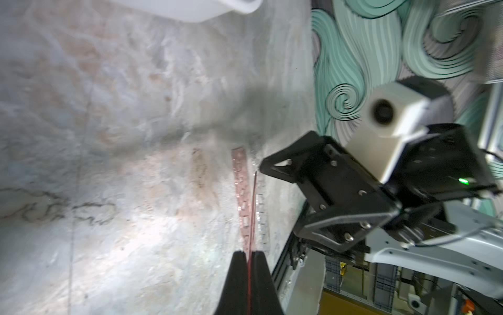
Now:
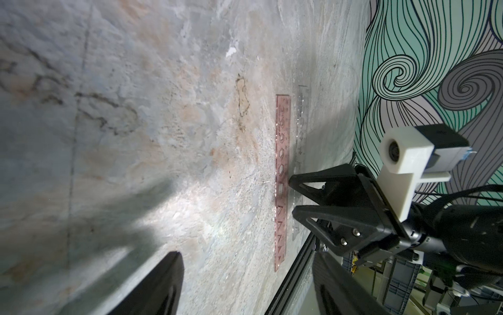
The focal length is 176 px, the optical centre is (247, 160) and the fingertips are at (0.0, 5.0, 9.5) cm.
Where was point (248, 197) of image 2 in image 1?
[213, 237]
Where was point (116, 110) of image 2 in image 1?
[101, 208]
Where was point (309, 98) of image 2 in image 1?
[262, 142]
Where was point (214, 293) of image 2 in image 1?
out of view
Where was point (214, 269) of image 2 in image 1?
[187, 305]
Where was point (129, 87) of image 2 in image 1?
[108, 190]
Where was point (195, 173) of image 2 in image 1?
[164, 232]
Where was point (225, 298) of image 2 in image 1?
out of view
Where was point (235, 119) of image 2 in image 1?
[195, 181]
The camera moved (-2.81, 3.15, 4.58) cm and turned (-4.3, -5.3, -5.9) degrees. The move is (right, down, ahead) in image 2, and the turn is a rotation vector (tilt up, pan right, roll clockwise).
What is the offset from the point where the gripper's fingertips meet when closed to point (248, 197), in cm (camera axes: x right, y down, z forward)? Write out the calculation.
Same point in image 1: (213, 237)
Lens distortion: small
With the camera's turn undone = (213, 237) rotated by (4.3, 5.3, 5.9) degrees = (224, 218)
Parallax in x = 224 - 248 = -24 px
Pixels from centre = 224 - 247 = -23 px
Depth = (focal length * move right - pixels from centre * move ahead) / parallax = (176 * (-2.81) - (-23) * 4.58) / (-24) = (-494.56 - (-105.34)) / (-24) = -389.22 / (-24) = 16.2 cm
Right of the camera ≈ 0.0 cm
Down from the camera ≈ 3.2 cm
From the fingertips = (right, down, depth) - fingertips = (0.0, 3.2, 16.2) - (0.0, 5.0, 9.5) = (0.0, -1.8, 6.7) cm
Between the fingers? no
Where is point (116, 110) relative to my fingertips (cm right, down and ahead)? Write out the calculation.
Same point in image 1: (101, 208)
Lens distortion: small, but non-square pixels can throw off triangulation
Depth ≈ 7.8 cm
Right of the camera = (x - centre x) * depth / focal length = (116 - 247) * 7.8 / 176 = -5.8 cm
Down from the camera = (y - centre y) * depth / focal length = (110 - 160) * 7.8 / 176 = -2.2 cm
From the fingertips = (right, down, depth) - fingertips = (-5.8, -2.2, 7.8) - (0.0, 5.0, 9.5) = (-5.8, -7.2, -1.7) cm
Between the fingers? no
